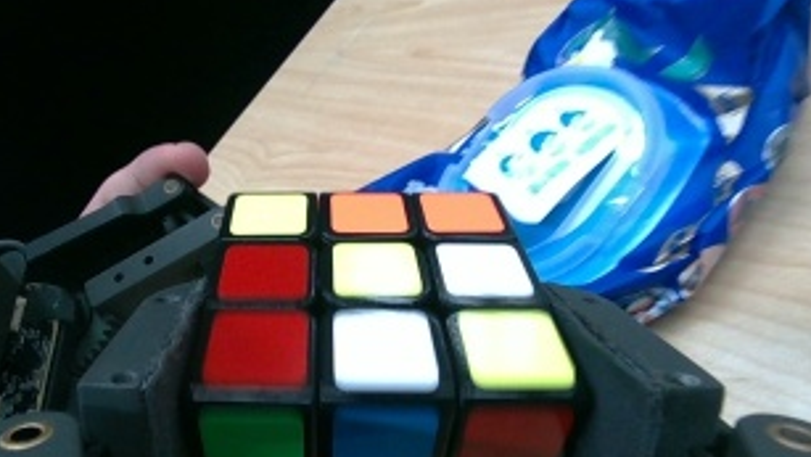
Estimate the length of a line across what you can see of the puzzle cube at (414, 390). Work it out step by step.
Real size ≈ 5.3 cm
Edge pixels: (191, 390), (574, 390)
Apparent size = 574 − 191 = 383 px
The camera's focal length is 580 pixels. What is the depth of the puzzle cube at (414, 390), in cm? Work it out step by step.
Depth = focal length × real size ÷ apparent size = 580 × 5.3 ÷ 383 = 8.0 cm
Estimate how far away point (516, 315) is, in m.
0.089
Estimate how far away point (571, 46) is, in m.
0.265
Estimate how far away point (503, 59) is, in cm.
33.5
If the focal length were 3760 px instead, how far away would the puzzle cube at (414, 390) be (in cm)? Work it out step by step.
Depth = focal length × real size ÷ apparent size = 3760 × 5.3 ÷ 383 = 52.0 cm
